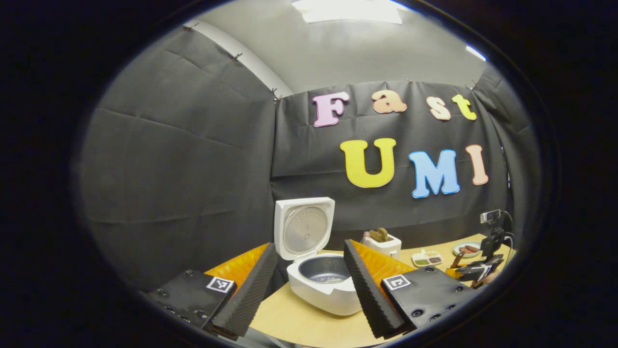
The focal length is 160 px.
Query: Estimate how far from the lens pixel x=409, y=144 is. Give it in cm.
Result: 82 cm
Query: Straight-line distance, pixel x=297, y=102 to pixel x=202, y=162 in cm?
Result: 96 cm
Query: what depth is pixel x=357, y=150 at
Give it in cm.
Result: 91 cm
Query: Report the depth value at pixel x=297, y=102. Give it in cm.
Result: 119 cm
Query: What's the range from the camera to pixel x=395, y=108 in cm?
Result: 88 cm
